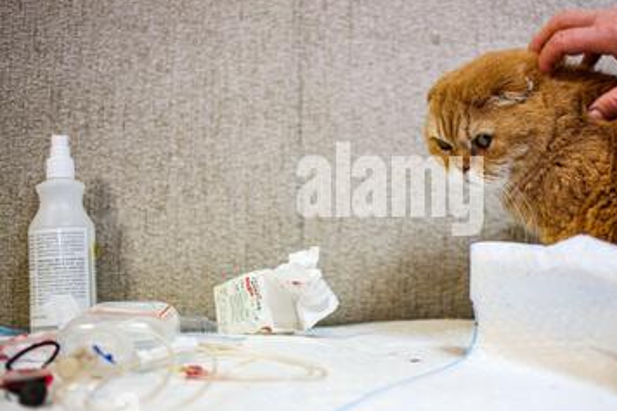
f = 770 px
Operator: How far do you reckon the crumpled paper packaging at <276, 299> is from the white spray bottle at <61, 245>? [cm] Tell me briefly.
Robot: Roughly 20.4 cm.
Operator: How wide should I open the fingers to get around the white spray bottle at <61, 245>? [cm] Tell me briefly.
Robot: Best guess: 6.0 cm.
Operator: length the white spray bottle at <61, 245> please
[cm] Tell me briefly.
Robot: 17.7 cm.
Operator: what depth is the white spray bottle at <61, 245> at
[cm] Tell me briefly.
Robot: Estimated at 71.1 cm.
